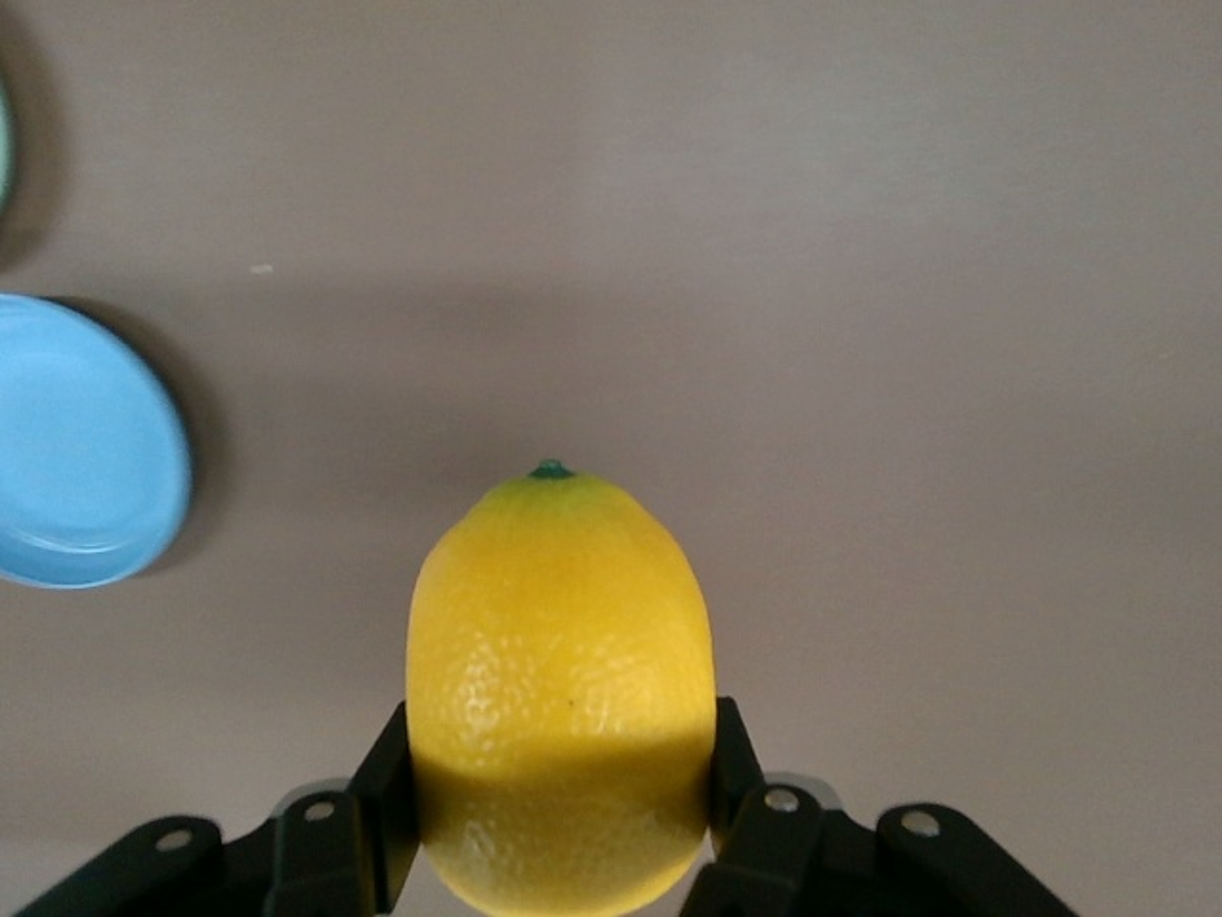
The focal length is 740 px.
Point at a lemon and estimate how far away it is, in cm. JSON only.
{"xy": [562, 696], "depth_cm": 12.2}
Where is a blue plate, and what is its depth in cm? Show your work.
Pixel: (96, 457)
Opposite edges: (95, 323), (95, 585)
Span in the image = 585 - 323 = 262 px
Real span ≈ 17.9 cm
Depth = focal length × real span / span in the image = 740 × 17.9 / 262 = 50.6 cm
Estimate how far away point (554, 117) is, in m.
0.42
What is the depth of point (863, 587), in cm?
49.7
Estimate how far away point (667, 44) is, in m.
0.40
